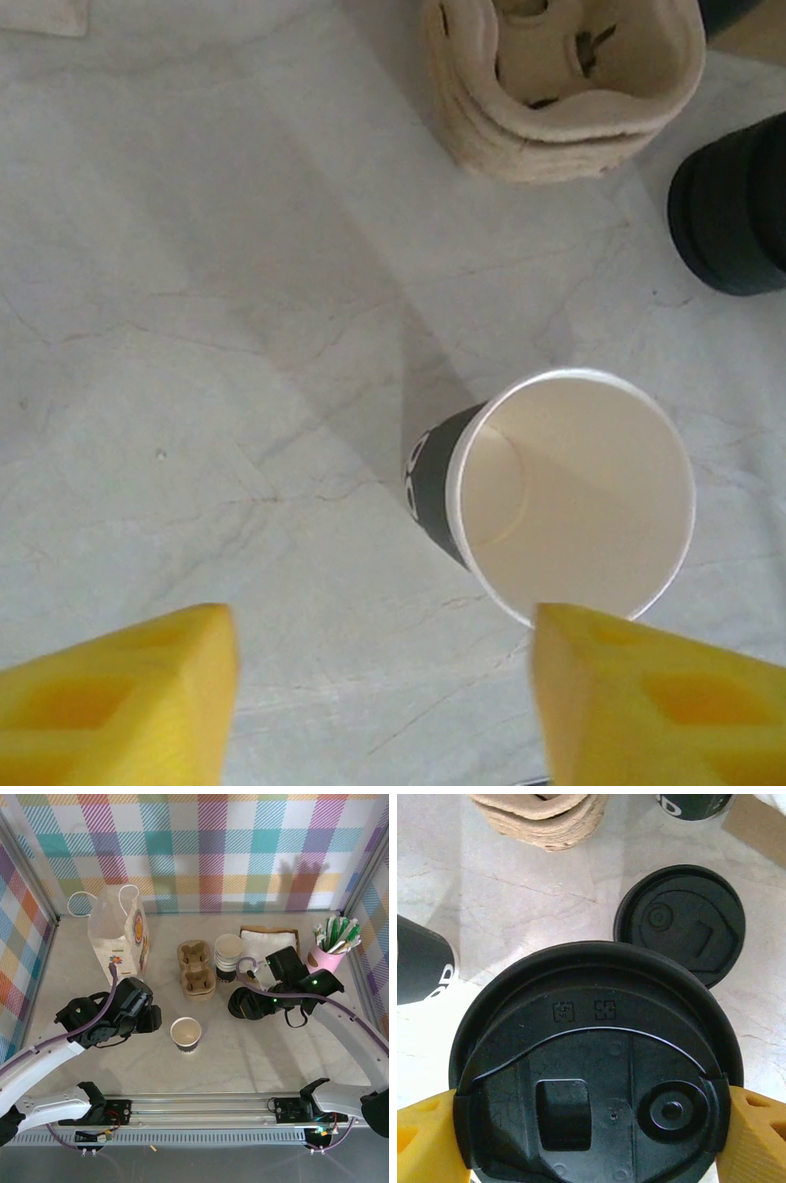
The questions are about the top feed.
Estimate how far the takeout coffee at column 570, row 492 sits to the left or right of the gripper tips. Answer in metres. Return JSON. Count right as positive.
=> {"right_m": 0.085}
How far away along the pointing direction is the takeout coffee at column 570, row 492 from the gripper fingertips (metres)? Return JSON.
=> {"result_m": 0.167}
